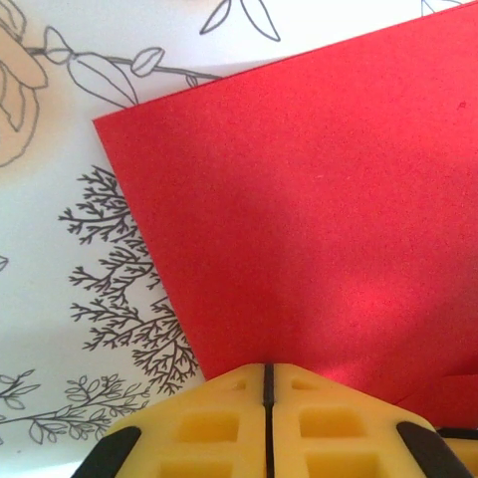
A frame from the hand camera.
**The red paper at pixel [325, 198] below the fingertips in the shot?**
no

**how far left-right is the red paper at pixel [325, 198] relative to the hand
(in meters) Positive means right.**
+0.012

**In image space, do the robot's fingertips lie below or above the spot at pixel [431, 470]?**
above

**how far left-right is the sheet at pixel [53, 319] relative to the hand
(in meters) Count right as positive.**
-0.041

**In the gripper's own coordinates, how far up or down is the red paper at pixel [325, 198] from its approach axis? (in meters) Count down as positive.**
-0.043

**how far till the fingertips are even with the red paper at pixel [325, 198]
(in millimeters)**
9

